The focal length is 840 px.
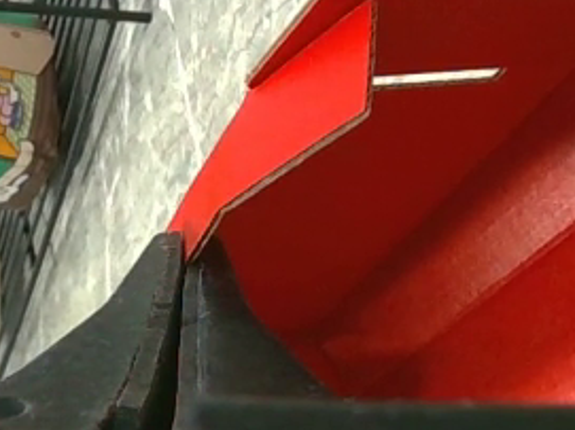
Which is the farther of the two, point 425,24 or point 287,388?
point 425,24

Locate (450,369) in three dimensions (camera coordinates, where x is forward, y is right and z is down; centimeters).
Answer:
(21.2, 4.0, 3.8)

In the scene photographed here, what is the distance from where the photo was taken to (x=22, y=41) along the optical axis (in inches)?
17.06

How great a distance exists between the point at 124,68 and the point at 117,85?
0.036ft

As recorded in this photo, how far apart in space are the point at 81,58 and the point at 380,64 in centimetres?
32.7

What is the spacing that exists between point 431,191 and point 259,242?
0.147ft

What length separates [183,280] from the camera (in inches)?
4.74

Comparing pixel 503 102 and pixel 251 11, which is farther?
pixel 251 11

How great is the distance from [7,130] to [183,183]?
0.131 meters

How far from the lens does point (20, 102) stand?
0.424 metres

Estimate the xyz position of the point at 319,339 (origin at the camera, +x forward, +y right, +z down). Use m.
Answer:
(0.240, 0.008, 0.035)

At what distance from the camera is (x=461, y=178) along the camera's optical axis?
19.5 cm

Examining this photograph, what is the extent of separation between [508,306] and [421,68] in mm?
78

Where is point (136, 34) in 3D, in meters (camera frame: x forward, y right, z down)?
(0.387, -0.072, -0.086)

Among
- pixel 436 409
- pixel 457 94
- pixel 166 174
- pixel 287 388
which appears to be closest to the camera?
pixel 436 409

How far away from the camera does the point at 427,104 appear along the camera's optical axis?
155mm

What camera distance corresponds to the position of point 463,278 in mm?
203

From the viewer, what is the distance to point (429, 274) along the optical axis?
0.689 ft

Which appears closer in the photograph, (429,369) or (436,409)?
(436,409)

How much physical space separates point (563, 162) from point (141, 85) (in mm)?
247

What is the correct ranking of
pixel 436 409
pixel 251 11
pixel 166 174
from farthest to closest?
pixel 166 174 > pixel 251 11 > pixel 436 409

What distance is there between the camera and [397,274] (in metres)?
0.217

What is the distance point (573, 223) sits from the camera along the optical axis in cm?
17.9
